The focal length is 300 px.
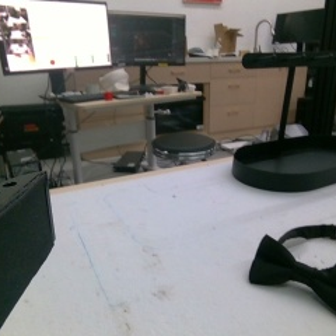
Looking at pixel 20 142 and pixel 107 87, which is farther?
pixel 20 142

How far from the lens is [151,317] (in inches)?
9.24

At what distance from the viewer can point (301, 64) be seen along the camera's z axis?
0.527 meters

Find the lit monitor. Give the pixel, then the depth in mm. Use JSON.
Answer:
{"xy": [52, 34], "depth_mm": 1566}

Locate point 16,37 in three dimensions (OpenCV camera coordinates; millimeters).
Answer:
(-739, -637, 1467)

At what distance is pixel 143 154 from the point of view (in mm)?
2664

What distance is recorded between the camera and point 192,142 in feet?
4.882

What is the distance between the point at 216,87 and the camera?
3018mm

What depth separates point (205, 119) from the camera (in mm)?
3064

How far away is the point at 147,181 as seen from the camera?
50.0cm

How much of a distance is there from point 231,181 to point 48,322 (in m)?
0.339

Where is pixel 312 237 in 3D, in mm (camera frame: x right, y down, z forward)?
(157, 75, 330)

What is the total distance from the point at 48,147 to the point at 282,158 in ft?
8.128

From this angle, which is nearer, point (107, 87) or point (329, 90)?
point (329, 90)

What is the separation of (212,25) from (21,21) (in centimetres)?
241.3

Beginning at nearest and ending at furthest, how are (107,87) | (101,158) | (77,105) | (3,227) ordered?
(3,227) < (77,105) < (107,87) < (101,158)

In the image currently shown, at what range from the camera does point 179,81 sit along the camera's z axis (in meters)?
1.826

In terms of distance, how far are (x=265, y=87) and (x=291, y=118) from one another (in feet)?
1.468
